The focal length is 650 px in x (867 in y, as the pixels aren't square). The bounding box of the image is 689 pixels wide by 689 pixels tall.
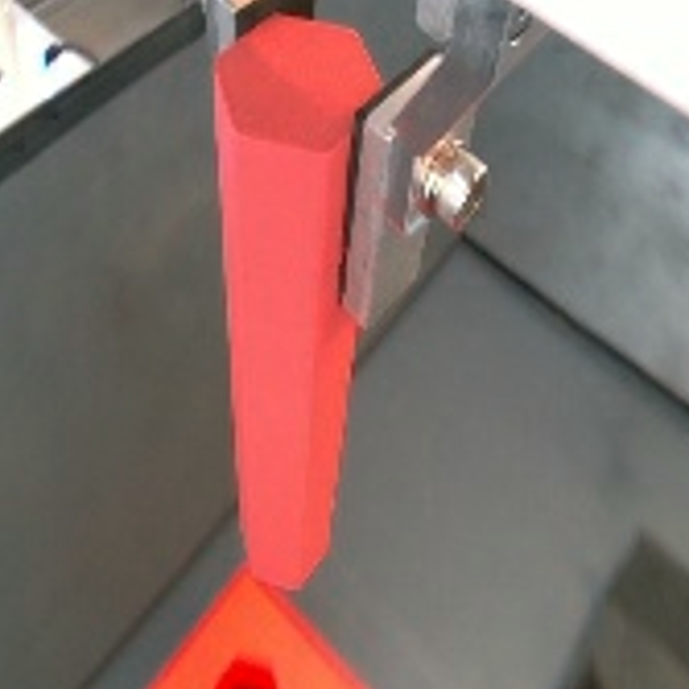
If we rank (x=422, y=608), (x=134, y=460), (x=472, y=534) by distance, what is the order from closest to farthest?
(x=134, y=460)
(x=422, y=608)
(x=472, y=534)

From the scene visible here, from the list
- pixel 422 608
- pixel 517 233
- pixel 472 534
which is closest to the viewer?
pixel 422 608

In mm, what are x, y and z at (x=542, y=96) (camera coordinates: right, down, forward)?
(160, -152, 548)

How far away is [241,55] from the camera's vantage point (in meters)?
0.13

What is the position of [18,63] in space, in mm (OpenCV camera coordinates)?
(-259, -168, 490)

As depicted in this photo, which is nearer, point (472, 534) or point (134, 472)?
point (134, 472)

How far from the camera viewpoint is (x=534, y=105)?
0.55m

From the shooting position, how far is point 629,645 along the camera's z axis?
0.41 m

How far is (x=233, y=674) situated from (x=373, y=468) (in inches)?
6.23

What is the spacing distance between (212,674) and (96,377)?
0.14m

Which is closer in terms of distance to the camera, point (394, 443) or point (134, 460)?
point (134, 460)

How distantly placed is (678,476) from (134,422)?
1.247ft

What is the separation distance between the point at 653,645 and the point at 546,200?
263 mm

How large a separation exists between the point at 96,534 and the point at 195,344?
0.11 metres

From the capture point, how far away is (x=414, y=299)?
1.782 ft

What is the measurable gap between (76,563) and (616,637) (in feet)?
1.08

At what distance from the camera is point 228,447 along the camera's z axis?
424 mm

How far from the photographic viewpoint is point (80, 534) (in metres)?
0.36

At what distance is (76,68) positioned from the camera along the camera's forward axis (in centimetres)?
60.9

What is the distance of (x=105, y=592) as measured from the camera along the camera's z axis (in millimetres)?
371

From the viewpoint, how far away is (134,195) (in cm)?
38.3

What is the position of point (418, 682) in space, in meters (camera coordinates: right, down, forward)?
(0.044, 0.154, 0.395)

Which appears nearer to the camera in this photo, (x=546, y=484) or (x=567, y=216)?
(x=546, y=484)
